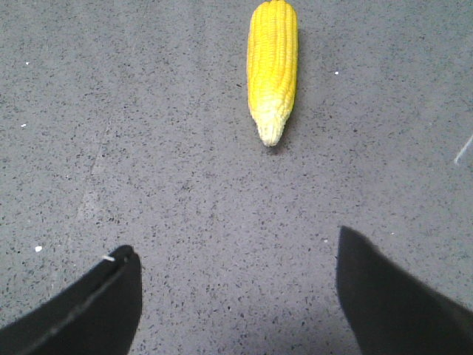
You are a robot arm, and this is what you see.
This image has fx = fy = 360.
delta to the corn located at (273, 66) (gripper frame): right: 1 inch; up: 2 inches; forward: 10 inches
